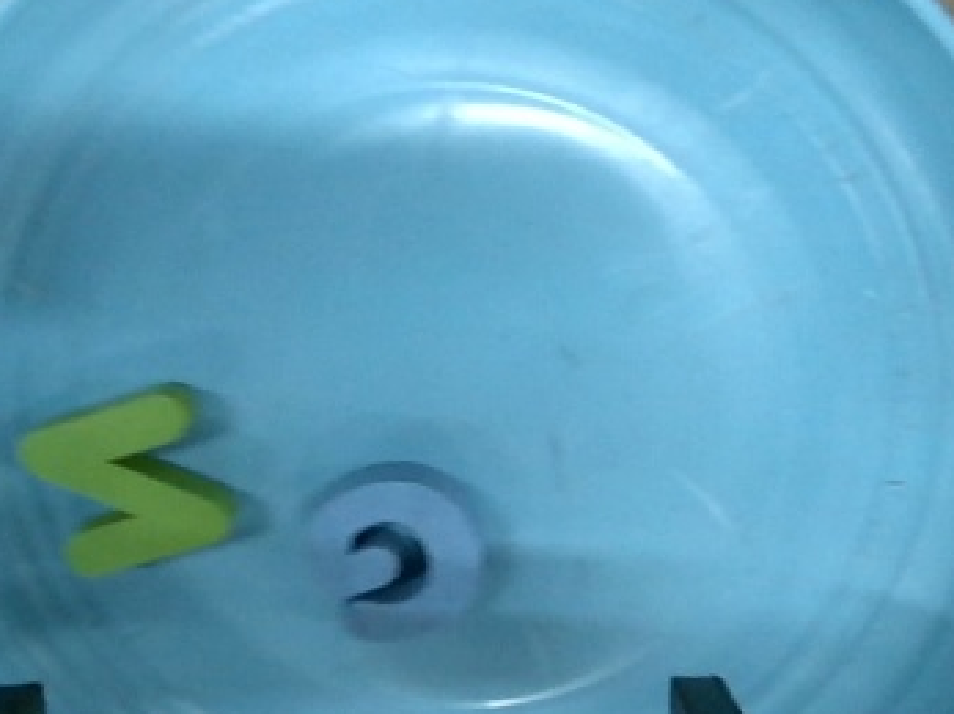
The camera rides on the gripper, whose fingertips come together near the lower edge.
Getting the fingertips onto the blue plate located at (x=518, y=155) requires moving 0.026 m to the right, 0.085 m up and 0.024 m forward.
